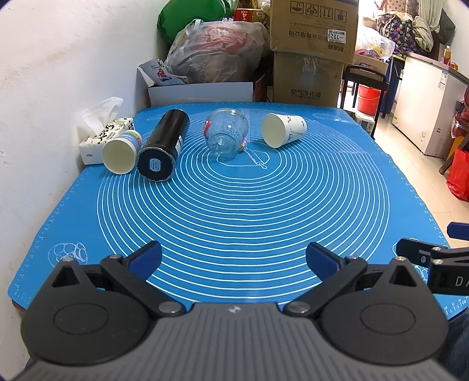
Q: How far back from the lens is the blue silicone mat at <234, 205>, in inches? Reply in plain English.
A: The distance between the lens and the blue silicone mat at <234, 205> is 12.3 in.
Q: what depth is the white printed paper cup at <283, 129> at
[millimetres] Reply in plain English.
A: The range from the camera to the white printed paper cup at <283, 129> is 397 mm.
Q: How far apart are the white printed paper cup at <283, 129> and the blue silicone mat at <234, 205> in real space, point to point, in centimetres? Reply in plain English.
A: The distance of the white printed paper cup at <283, 129> from the blue silicone mat at <234, 205> is about 18.5 cm.
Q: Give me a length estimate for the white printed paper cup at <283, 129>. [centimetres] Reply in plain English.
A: Along its longest axis, the white printed paper cup at <283, 129> measures 9.7 cm.
